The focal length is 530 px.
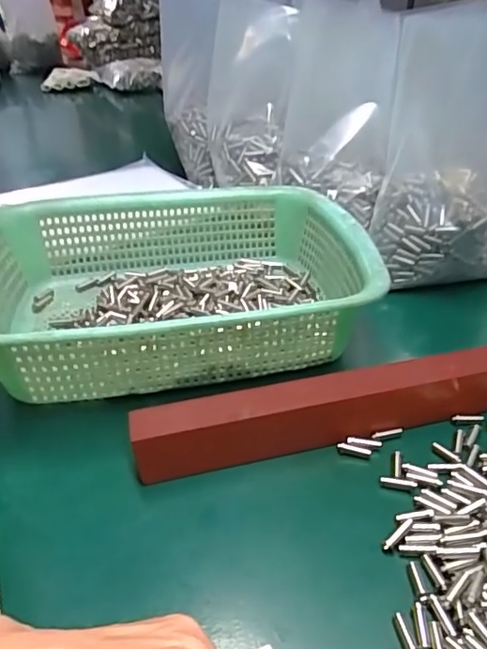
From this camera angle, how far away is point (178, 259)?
1.736ft

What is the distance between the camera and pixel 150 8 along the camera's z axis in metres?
1.37

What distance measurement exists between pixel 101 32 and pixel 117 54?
54 mm

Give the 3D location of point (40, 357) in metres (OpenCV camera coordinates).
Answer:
(-0.121, 0.022, 0.339)

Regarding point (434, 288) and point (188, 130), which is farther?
point (188, 130)

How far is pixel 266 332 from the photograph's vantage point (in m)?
0.36

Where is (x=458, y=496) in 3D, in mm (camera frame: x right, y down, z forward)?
(122, 97, 284)

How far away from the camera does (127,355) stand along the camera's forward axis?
347mm

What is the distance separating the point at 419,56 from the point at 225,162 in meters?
0.27

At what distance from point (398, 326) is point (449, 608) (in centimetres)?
31.5

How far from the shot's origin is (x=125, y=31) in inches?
54.00

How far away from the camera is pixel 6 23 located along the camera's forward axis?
5.082ft

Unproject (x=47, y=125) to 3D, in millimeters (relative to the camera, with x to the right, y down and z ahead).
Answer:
(-453, -459, 1377)

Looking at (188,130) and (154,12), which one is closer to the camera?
(188,130)

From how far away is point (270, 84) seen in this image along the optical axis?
2.098 ft

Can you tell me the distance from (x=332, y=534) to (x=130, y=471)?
12.8 cm

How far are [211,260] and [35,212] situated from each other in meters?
0.15

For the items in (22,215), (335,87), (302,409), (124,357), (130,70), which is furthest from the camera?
(130,70)

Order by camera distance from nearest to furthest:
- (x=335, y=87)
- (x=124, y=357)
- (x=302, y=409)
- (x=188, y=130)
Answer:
(x=302, y=409), (x=124, y=357), (x=335, y=87), (x=188, y=130)

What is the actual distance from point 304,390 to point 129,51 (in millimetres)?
1319

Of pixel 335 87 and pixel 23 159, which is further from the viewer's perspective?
pixel 23 159

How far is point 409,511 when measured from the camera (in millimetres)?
280

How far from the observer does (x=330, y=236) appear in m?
0.46
